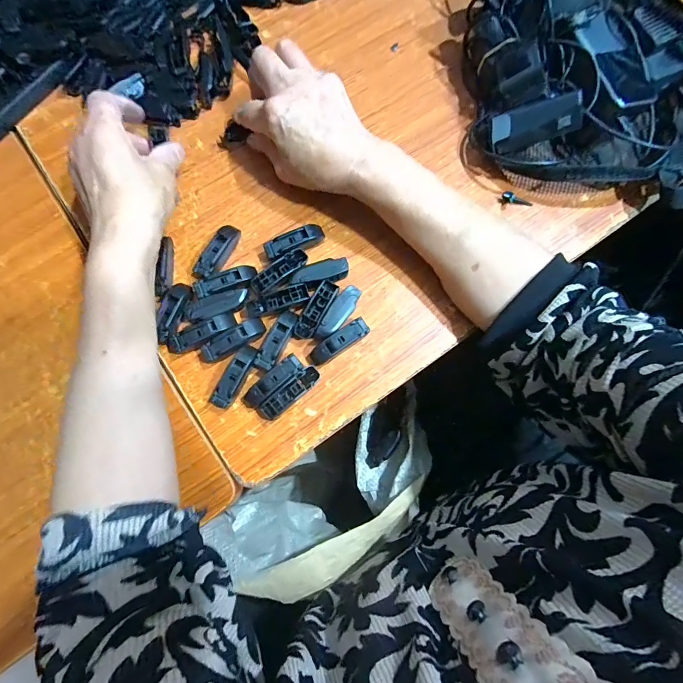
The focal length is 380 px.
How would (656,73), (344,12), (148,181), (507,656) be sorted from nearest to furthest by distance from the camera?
(507,656), (148,181), (656,73), (344,12)

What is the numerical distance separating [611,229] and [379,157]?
241 millimetres

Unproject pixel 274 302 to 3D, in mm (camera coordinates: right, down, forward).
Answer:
(-59, -35, 336)

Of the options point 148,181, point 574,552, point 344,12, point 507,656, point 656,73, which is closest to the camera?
point 507,656

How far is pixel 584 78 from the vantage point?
0.329 meters

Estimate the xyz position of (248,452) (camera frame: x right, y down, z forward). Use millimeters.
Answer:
(-78, 93, 318)

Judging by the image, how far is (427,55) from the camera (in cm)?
40.5

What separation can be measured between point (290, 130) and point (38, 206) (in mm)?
255

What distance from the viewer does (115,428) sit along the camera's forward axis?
0.239 meters

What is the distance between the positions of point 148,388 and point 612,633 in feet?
0.936

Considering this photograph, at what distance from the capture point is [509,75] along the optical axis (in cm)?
33.7

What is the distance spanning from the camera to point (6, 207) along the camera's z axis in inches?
14.03

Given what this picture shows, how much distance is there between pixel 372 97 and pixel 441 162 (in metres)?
0.101

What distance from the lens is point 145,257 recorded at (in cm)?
28.4

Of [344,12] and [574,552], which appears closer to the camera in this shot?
[574,552]

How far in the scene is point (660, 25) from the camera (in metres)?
0.343

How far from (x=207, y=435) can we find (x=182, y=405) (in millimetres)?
34

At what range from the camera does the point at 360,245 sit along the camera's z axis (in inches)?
14.12

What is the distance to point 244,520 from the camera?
441mm

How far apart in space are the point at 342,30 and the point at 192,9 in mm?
157

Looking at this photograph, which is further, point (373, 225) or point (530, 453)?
point (530, 453)

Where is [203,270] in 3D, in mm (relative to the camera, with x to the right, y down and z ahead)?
(-120, -62, 331)

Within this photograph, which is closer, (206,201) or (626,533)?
(626,533)
